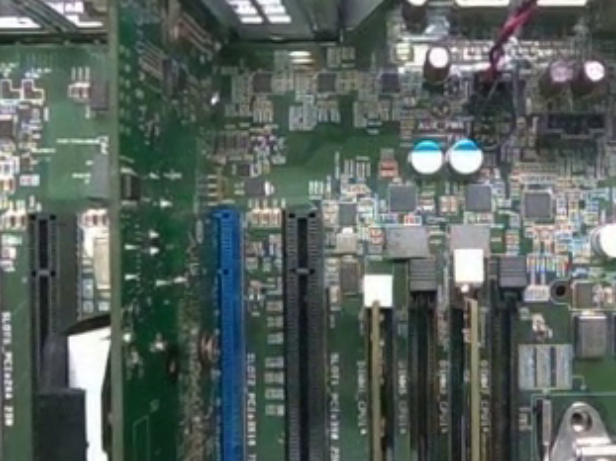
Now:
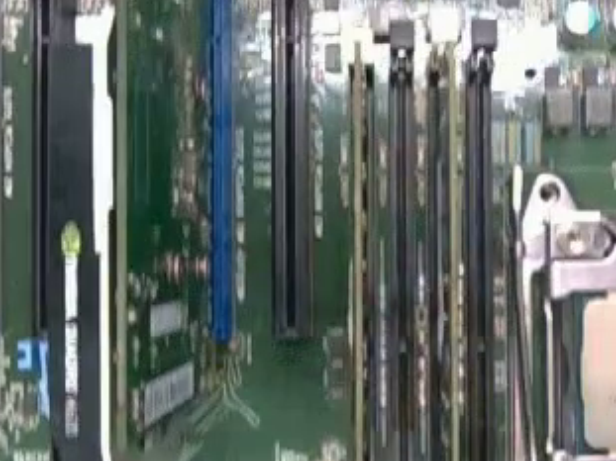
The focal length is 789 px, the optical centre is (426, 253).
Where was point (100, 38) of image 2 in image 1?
[92, 382]
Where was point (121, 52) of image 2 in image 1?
[116, 401]
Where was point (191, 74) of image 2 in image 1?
[196, 339]
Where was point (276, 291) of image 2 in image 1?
out of view
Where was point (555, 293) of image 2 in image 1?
out of view
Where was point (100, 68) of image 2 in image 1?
[93, 417]
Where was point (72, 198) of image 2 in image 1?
out of view
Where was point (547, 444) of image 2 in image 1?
out of view
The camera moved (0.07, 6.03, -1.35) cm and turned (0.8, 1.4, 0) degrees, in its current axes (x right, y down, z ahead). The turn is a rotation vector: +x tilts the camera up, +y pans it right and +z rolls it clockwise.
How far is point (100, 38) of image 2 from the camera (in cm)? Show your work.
In image 1: (92, 382)
Lens distortion: small
Corrected for the turn = (92, 382) rotated by (-0.8, -1.4, 0) degrees = (68, 395)
Disparity in y = 395 - 38 = 357 px
Pixels from centre = 395 - 253 = 142 px
Depth = (focal length · move down - pixels from centre · move ahead) / disparity = (789 · 6.03 - 142 · (-1.35)) / 357 = (4757.67 - (-191.7)) / 357 = 4949.37 / 357 = 13.9 cm
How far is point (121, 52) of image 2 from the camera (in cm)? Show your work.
In image 1: (116, 401)
Lens distortion: small
Corrected for the turn = (116, 401) rotated by (-0.8, -1.4, 0) degrees = (93, 414)
Disparity in y = 414 - 52 = 362 px
Pixels from centre = 414 - 253 = 161 px
Depth = (focal length · move down - pixels from centre · move ahead) / disparity = (789 · 6.03 - 161 · (-1.35)) / 362 = (4757.67 - (-217.35)) / 362 = 4975.02 / 362 = 13.7 cm
